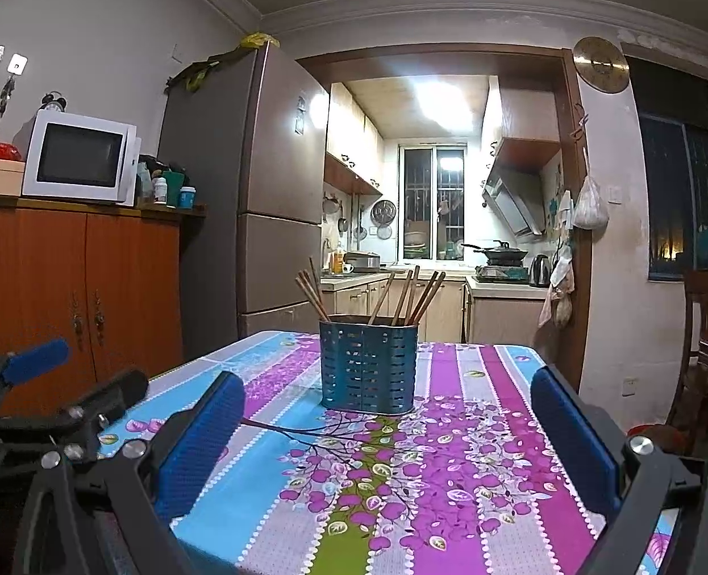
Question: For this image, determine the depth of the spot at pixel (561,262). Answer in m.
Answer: around 1.52 m

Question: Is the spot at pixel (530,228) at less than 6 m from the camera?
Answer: yes

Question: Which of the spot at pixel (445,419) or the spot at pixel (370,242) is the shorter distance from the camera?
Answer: the spot at pixel (445,419)

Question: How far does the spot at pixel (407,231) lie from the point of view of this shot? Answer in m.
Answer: around 3.94 m

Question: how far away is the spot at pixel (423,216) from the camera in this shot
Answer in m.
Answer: around 3.88 m

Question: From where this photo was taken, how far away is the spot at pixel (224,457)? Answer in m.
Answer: around 0.37 m

